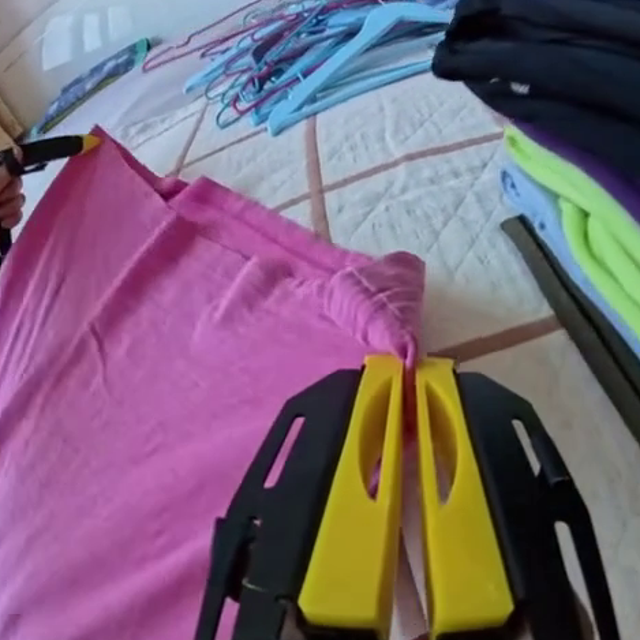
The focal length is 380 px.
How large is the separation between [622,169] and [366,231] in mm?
185

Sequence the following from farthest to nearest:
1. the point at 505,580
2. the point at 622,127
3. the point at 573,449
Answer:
the point at 573,449
the point at 622,127
the point at 505,580

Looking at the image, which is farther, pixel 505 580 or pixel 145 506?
pixel 145 506

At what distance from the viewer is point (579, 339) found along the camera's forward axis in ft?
0.576

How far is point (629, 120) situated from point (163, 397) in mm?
291

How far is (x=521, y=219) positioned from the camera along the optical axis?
23.2 centimetres

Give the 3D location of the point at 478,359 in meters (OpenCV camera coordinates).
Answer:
(0.085, 0.019, 0.194)

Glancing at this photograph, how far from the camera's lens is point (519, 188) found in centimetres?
22.9

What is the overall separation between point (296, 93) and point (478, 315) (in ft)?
1.240

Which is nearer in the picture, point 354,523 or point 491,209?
point 354,523

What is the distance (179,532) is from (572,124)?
28.0 cm

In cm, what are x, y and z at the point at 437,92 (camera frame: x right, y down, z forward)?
(11.0, -25.2, 37.4)

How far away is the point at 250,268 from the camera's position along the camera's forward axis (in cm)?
28.0

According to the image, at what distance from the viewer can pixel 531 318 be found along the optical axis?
19.7 cm

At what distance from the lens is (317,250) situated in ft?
0.892

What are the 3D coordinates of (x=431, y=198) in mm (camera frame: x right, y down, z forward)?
(79, -93, 277)

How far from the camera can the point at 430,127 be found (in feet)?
1.097

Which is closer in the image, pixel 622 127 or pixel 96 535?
pixel 622 127

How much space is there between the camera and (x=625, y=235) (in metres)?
0.135

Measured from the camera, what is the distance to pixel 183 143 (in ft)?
1.700

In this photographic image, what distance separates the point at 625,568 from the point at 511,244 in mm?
203

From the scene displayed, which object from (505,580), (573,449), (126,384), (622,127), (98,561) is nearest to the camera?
(505,580)

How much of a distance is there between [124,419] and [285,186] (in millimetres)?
235
